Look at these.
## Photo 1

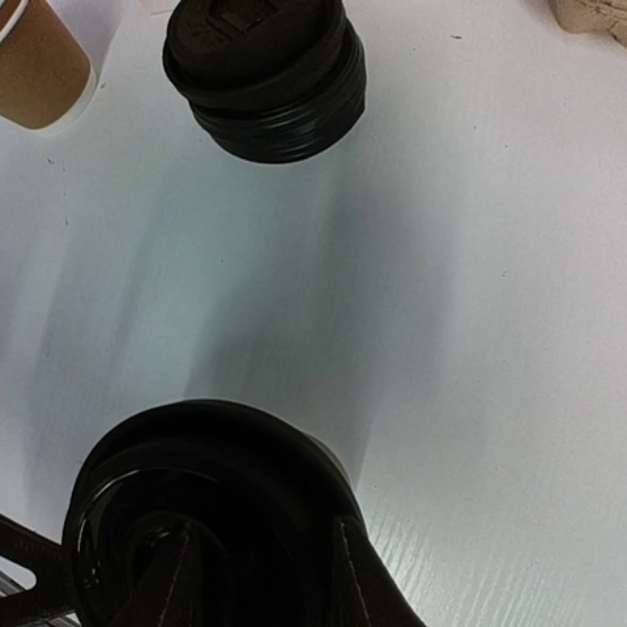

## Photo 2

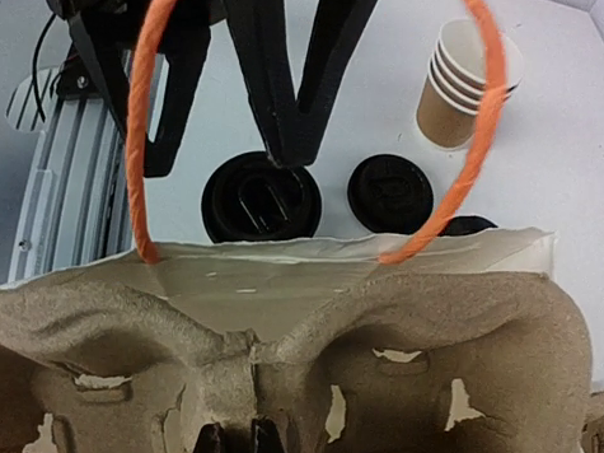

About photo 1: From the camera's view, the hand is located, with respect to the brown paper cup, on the right.
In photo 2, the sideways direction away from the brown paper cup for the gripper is left.
